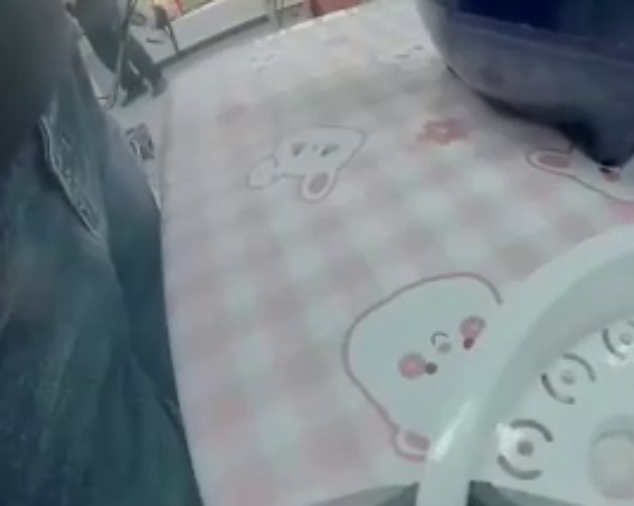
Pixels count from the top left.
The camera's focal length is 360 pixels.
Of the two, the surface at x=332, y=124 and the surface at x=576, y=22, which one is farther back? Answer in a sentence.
Of the two, the surface at x=332, y=124 and the surface at x=576, y=22, the farther is the surface at x=332, y=124.
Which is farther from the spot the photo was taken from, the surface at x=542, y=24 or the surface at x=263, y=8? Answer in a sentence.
Of the surface at x=542, y=24 and the surface at x=263, y=8, the camera is farther from the surface at x=263, y=8.
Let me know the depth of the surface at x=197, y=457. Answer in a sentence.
The surface at x=197, y=457 appears at a camera distance of 16.2 centimeters.
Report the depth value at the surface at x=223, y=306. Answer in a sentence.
Looking through the camera, the surface at x=223, y=306 is about 21.2 centimeters away.
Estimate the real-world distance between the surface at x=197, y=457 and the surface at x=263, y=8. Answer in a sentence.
The estimated distance from the surface at x=263, y=8 to the surface at x=197, y=457 is 446.0 centimeters.
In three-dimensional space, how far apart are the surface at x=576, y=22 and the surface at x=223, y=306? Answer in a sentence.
A straight line from the surface at x=576, y=22 to the surface at x=223, y=306 would be 23.5 centimeters long.
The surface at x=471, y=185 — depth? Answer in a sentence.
In this image, the depth of the surface at x=471, y=185 is roughly 20.5 centimeters.
